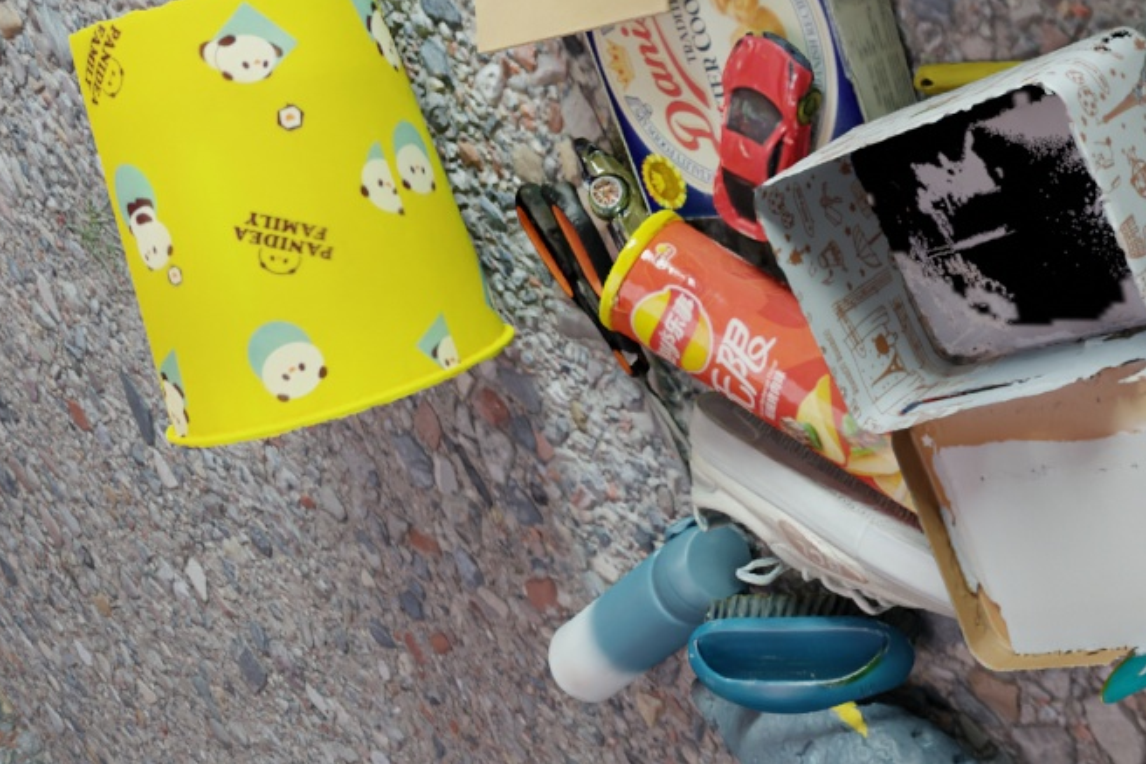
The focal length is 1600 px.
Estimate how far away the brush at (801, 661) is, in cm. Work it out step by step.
Edge pixels: (687, 653), (915, 653)
Physical size parallel to the image plane: about 13.6 cm
Size in the image = 915 - 687 = 228 px
Depth = focal length * physical size / size in the image = 1600 * 13.6 / 228 = 95.4 cm
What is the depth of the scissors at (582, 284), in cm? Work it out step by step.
Edge pixels: (521, 185), (688, 446)
Physical size parallel to the image plane: about 19.2 cm
Size in the image = sqrt((688 - 521)^2 + (446 - 185)^2) = 310 px
Depth = focal length * physical size / size in the image = 1600 * 19.2 / 310 = 99.1 cm
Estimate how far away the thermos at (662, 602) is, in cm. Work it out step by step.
Edge pixels: (559, 687), (744, 536)
Physical size parallel to the image plane: about 16.2 cm
Size in the image = sqrt((744 - 559)^2 + (687 - 536)^2) = 239 px
Depth = focal length * physical size / size in the image = 1600 * 16.2 / 239 = 108.5 cm
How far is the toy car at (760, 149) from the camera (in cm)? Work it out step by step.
Edge pixels: (774, 35), (758, 240)
Physical size parallel to the image plane: about 10.0 cm
Size in the image = sqrt((774 - 758)^2 + (240 - 35)^2) = 206 px
Depth = focal length * physical size / size in the image = 1600 * 10.0 / 206 = 77.7 cm
